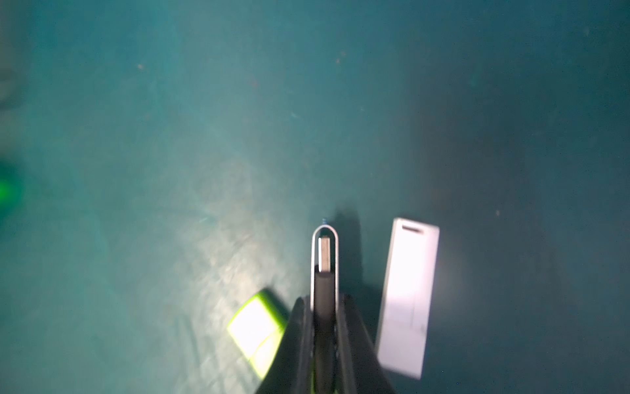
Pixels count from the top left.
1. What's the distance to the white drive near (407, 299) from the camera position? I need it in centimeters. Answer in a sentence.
From where the picture was taken, the white drive near (407, 299) is about 10 cm away.
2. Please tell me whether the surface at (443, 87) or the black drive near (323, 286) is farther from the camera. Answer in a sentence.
Given the surface at (443, 87) and the black drive near (323, 286), the farther one from the lens is the surface at (443, 87).
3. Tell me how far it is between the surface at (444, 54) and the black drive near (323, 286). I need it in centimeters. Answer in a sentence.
A string stretched from the surface at (444, 54) to the black drive near (323, 286) would measure 12 cm.
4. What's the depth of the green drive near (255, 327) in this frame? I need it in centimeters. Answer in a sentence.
In camera coordinates, the green drive near (255, 327) has a depth of 10 cm.
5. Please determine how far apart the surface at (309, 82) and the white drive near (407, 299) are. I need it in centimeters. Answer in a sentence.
The distance separating the surface at (309, 82) and the white drive near (407, 299) is roughly 11 cm.
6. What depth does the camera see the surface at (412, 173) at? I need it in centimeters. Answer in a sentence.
The camera is separated from the surface at (412, 173) by 11 cm.
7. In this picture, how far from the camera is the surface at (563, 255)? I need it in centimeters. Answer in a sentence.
The distance between the camera and the surface at (563, 255) comes out to 10 cm.
